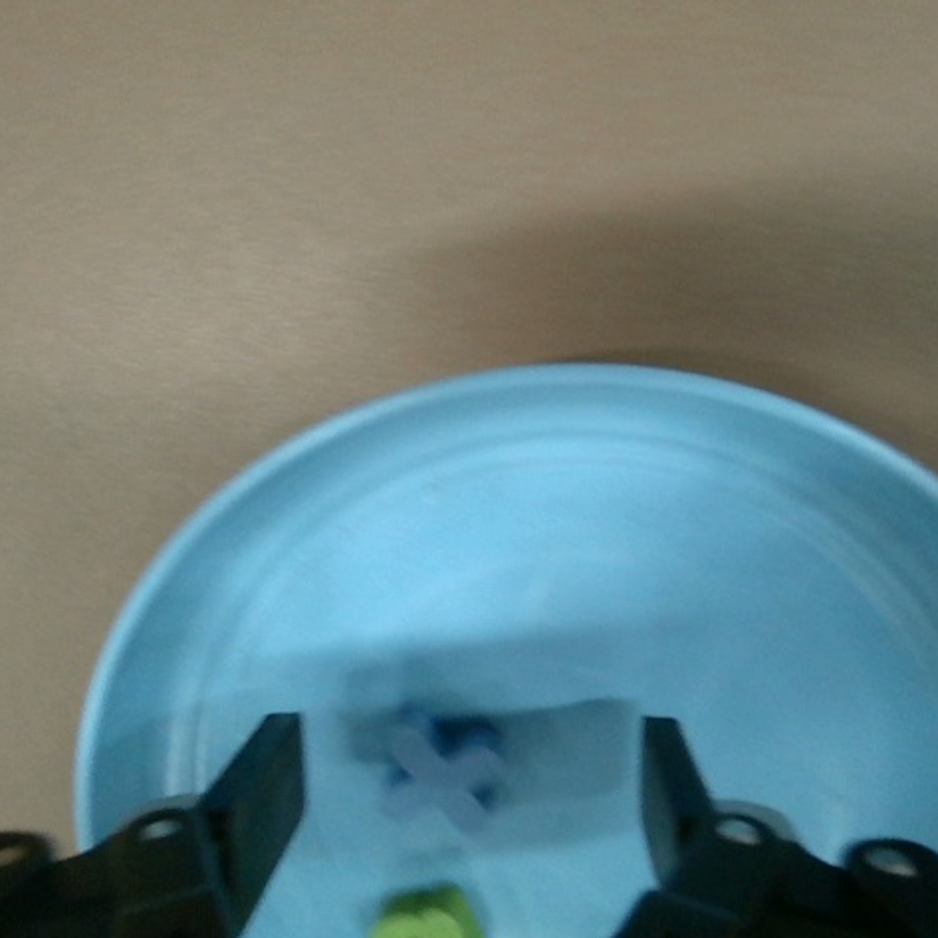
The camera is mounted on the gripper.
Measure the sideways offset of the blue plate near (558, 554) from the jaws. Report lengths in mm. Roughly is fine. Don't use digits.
nineteen millimetres right

